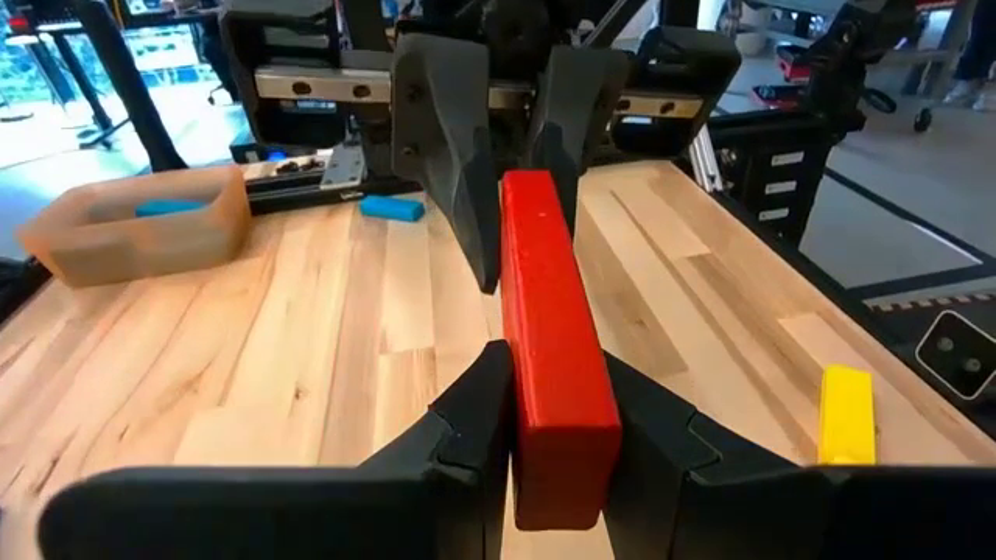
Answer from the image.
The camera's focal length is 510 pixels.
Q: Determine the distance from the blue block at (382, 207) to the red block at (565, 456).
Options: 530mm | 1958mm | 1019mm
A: 530mm
